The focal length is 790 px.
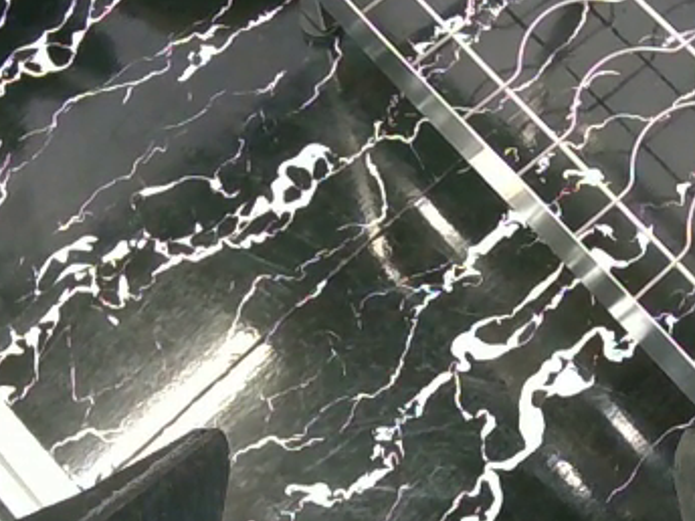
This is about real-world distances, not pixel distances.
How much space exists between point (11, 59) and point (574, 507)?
38.4 cm

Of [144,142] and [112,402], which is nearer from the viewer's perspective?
[112,402]

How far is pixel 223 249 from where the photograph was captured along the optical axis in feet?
1.367

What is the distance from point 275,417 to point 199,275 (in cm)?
8.4

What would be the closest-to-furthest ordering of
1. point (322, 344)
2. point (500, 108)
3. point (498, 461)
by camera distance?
point (498, 461)
point (322, 344)
point (500, 108)

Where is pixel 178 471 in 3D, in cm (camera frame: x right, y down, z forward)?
(-2.6, 3.3, 12.7)

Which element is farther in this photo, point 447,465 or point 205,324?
point 205,324

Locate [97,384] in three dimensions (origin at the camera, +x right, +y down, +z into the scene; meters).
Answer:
(-0.120, 0.061, 0.400)

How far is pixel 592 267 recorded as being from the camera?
1.254 ft

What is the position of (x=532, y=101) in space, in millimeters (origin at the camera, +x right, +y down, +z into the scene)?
(99, -84, 424)

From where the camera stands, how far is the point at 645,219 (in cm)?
39.2

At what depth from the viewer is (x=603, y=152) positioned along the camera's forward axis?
1.339 ft

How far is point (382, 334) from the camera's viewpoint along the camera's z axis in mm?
389

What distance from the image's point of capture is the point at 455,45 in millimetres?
442

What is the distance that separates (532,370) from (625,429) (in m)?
0.052

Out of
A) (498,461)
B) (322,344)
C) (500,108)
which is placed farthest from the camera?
(500,108)

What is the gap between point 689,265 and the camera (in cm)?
38.0

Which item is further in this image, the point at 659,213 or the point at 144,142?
the point at 144,142

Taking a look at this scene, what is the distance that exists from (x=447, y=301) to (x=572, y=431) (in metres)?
0.088

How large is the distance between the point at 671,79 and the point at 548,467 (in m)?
0.220

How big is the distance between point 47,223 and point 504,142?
0.787ft

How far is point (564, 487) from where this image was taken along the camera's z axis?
1.151ft

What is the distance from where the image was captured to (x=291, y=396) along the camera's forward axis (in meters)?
0.385
